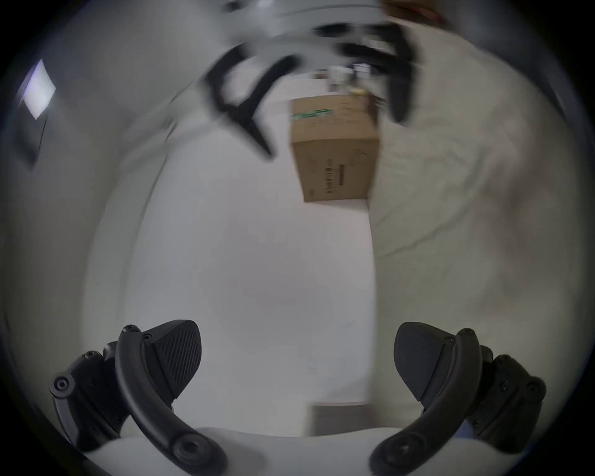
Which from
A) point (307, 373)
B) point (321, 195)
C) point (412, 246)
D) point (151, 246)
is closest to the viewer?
point (412, 246)

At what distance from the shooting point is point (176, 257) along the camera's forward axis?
1.43 m

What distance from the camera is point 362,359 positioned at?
3.047 ft

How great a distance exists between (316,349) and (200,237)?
1331 mm

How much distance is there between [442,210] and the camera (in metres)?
0.37

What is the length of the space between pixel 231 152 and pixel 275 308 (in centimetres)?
176.7

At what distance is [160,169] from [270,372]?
9.936 ft

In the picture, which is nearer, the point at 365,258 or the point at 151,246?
the point at 365,258

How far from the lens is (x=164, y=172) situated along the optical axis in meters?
2.02

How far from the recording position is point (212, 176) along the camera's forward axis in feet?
5.66

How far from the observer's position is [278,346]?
1047 mm

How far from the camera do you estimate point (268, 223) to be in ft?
4.55

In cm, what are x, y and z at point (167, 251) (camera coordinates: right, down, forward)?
(-132.5, 13.2, 147.8)

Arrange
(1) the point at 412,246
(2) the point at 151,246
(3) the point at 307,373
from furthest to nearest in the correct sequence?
1. (2) the point at 151,246
2. (3) the point at 307,373
3. (1) the point at 412,246

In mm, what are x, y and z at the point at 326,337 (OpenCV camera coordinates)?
(186, 641, 1029)

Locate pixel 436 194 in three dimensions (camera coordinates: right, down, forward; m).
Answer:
(0.392, -0.125, 0.388)

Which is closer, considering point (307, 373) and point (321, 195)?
point (307, 373)

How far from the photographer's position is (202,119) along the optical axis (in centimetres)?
241.1

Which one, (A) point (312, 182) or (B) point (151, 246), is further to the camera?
(B) point (151, 246)

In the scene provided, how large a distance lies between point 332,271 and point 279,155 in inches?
49.05

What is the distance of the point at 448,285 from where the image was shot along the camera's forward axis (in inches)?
13.48

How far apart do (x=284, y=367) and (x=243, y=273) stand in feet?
2.45

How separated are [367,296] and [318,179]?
84.4cm
